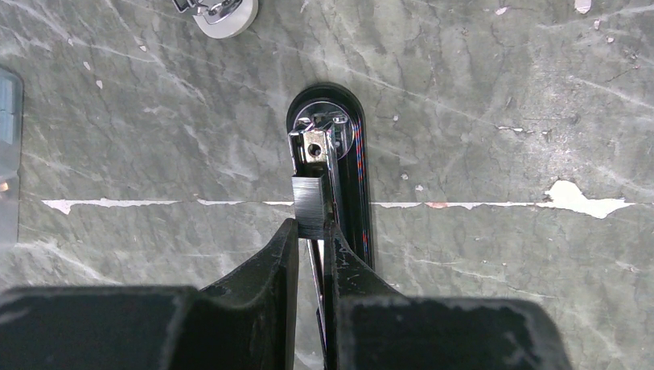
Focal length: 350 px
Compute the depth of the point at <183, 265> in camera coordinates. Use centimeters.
22.0 centimeters.

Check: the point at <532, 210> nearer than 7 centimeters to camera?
No.

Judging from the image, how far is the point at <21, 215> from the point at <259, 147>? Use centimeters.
18.6 centimeters.

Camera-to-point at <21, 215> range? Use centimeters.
23.4 centimeters.

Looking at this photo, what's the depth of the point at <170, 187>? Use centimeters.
20.0 centimeters.

